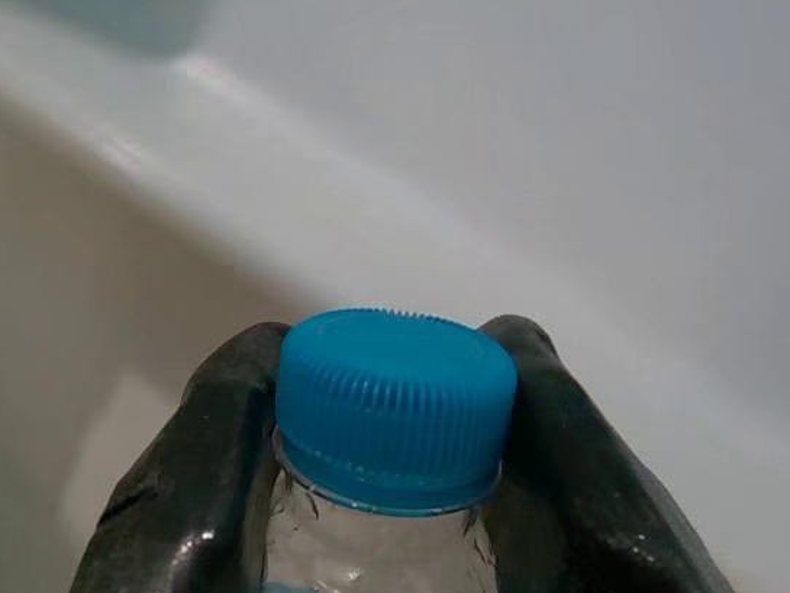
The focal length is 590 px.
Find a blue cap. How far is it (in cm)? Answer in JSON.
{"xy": [395, 400], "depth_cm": 6.5}
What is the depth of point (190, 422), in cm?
6.8
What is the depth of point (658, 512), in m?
0.061
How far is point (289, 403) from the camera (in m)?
0.071
